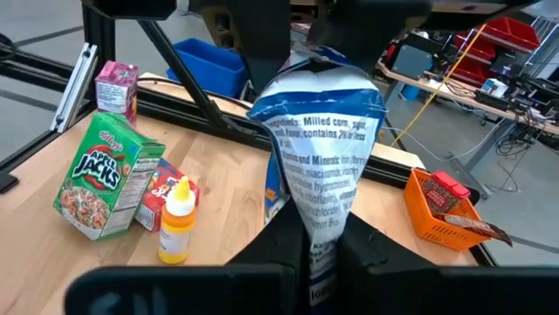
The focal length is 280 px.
The direct distance between the green cereal box located at (106, 176) and the bottle located at (177, 220) works out to 9 centimeters.
Judging from the image, the green cereal box is about 12 centimeters long.
The real-world width of the green cereal box is close to 8 centimeters.
